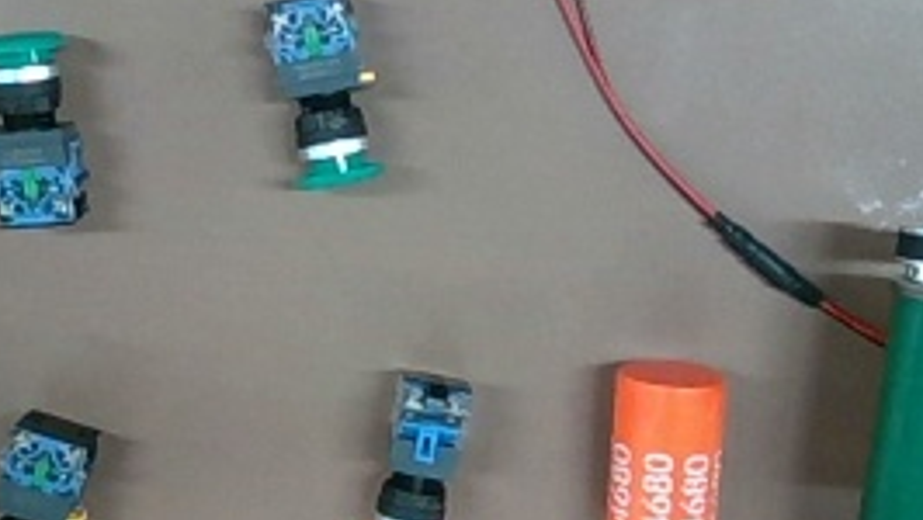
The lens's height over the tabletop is 0.573 meters.
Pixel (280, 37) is 0.026 meters above the tabletop.
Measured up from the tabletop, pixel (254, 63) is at 0.000 meters.
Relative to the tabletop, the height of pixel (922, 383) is 0.067 meters.
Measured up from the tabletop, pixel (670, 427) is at 0.044 meters.
